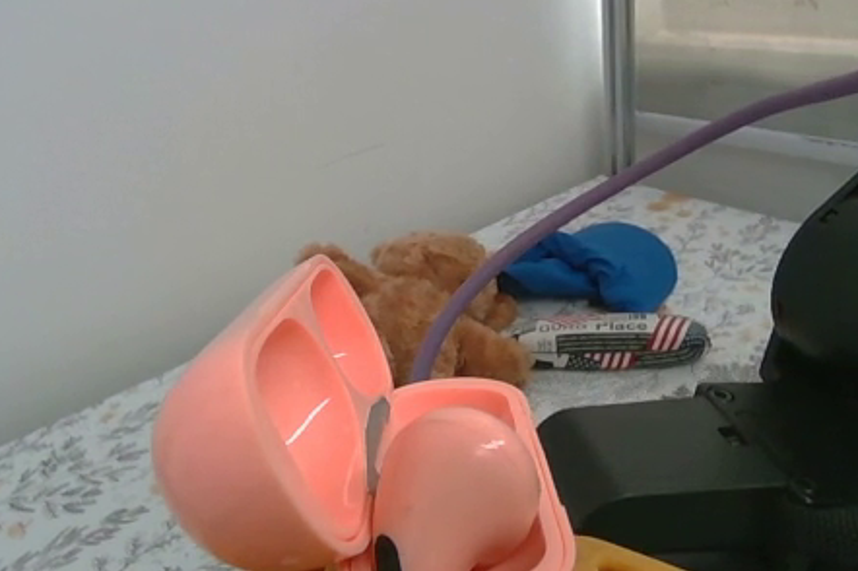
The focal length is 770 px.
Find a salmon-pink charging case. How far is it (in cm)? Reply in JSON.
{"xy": [268, 432], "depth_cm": 5.9}
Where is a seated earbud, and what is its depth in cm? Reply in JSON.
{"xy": [457, 494], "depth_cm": 6.7}
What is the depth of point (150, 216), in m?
0.71
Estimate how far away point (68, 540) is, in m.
0.53
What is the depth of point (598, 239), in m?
0.76
